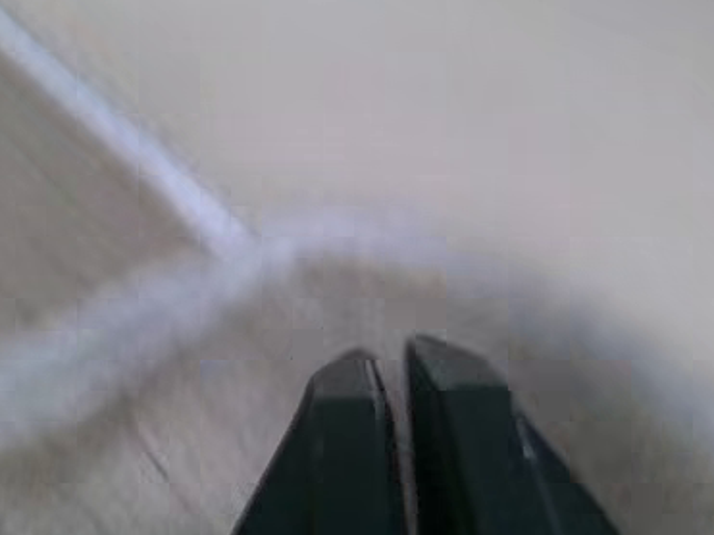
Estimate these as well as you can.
### Estimate the camera's range to pixel column 464, row 382. Measure in cm. Return JSON.
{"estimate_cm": 7.7}

### I'm checking: pixel column 351, row 422 further than 15 centimetres from the camera? Return JSON.
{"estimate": false}

### pixel column 459, row 528 further from lens than pixel column 212, row 460
Return JSON.
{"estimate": false}

### Give the depth of pixel column 582, row 526 relative to the camera. Measure in cm. Return JSON.
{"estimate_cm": 6.5}

### Quick check: how far is pixel column 318, row 389 from pixel column 351, row 422 (cm)? Return JSON.
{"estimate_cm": 0.9}

### depth of pixel column 318, row 389
Measure in cm. Return JSON.
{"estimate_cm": 8.1}

